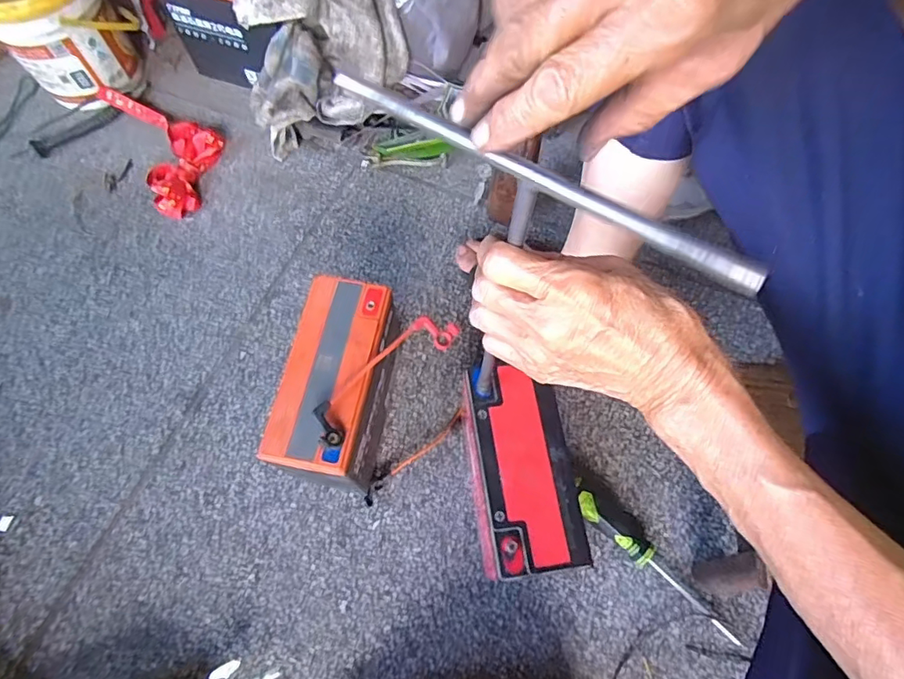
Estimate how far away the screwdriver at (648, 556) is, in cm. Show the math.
Opposite edges: (577, 499), (745, 646)
Physical size across the line of sight ~ 23.3 cm
Size in pixels = sqrt((745 - 577)**2 + (646 - 499)**2) = 223 px
Focal length ~ 530 px
Depth = focal length * physical size / size in pixels = 530 * 23.3 / 223 = 55.4 cm
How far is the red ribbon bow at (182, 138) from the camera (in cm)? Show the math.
Opposite edges: (96, 96), (225, 147)
Physical size across the line of sight ~ 19.9 cm
Size in pixels = sqrt((225 - 96)**2 + (147 - 96)**2) = 139 px
Depth = focal length * physical size / size in pixels = 530 * 19.9 / 139 = 75.9 cm
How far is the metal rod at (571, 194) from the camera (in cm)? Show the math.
Opposite edges: (338, 75), (763, 285)
Physical size across the line of sight ~ 20.1 cm
Size in pixels = sqrt((763 - 338)**2 + (285 - 75)**2) = 474 px
Depth = focal length * physical size / size in pixels = 530 * 20.1 / 474 = 22.5 cm
